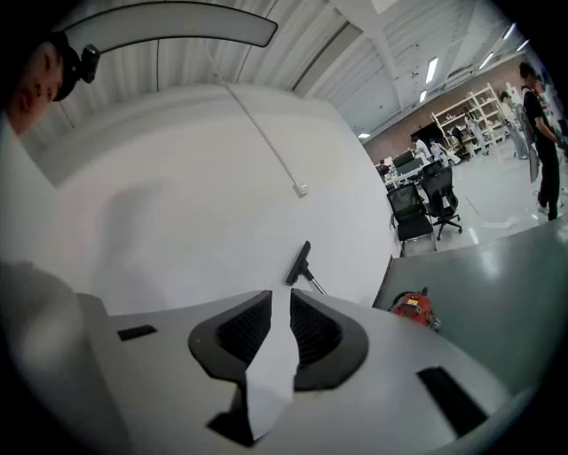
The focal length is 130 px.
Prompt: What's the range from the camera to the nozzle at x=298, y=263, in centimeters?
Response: 68.8 centimeters.

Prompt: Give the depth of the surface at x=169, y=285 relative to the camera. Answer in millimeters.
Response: 435 millimeters.

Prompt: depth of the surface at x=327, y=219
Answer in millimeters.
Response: 988 millimeters.

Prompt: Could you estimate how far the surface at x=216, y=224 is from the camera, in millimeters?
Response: 603 millimeters.

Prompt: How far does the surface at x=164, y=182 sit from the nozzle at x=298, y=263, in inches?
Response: 31.3 inches.

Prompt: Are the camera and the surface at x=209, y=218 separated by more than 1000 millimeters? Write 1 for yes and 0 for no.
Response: 0

